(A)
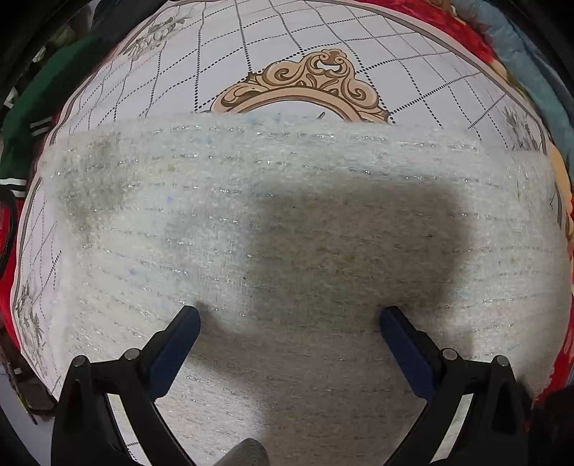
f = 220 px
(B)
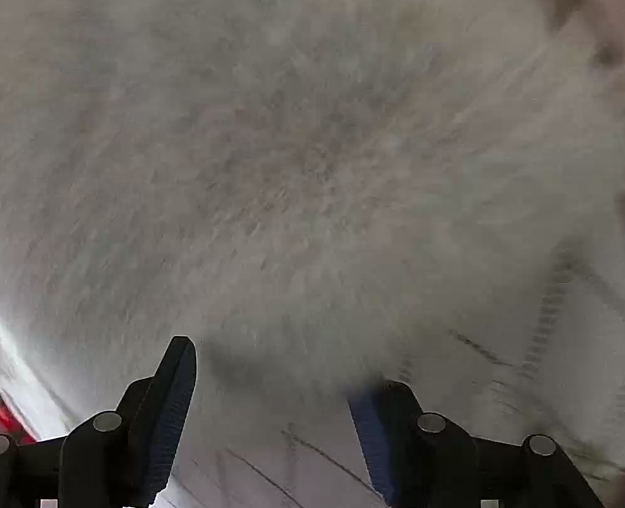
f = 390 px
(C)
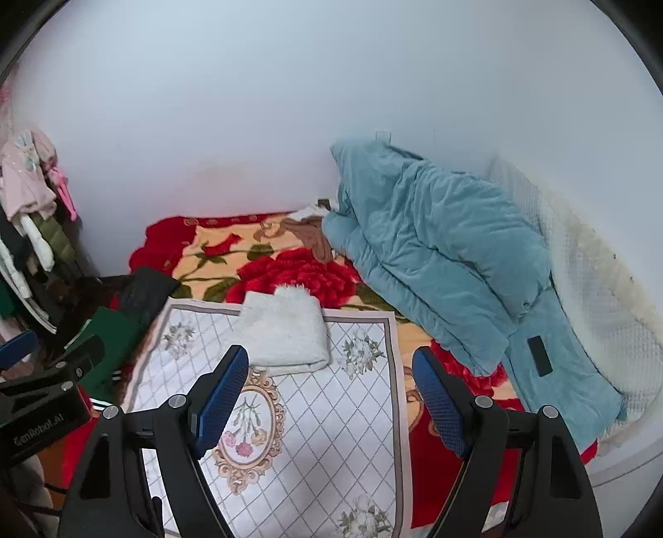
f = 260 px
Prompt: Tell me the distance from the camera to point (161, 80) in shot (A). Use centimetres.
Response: Approximately 14.4 cm

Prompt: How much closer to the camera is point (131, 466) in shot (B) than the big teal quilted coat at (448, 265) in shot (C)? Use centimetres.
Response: 70.3 cm

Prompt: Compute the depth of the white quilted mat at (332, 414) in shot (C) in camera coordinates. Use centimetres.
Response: Approximately 67.5 cm

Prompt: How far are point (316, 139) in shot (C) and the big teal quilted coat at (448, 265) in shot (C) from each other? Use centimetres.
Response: Approximately 86.9 cm

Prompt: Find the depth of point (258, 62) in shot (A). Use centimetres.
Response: Approximately 14.0 cm

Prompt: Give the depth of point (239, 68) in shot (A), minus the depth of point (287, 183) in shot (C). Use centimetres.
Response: -114.3 cm

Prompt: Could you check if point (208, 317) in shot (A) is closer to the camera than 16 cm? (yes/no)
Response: Yes

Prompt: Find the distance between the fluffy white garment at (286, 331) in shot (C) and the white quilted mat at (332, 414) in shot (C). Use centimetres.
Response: Approximately 34.1 cm

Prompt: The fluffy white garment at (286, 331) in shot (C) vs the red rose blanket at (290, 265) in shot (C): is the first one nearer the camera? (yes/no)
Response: Yes

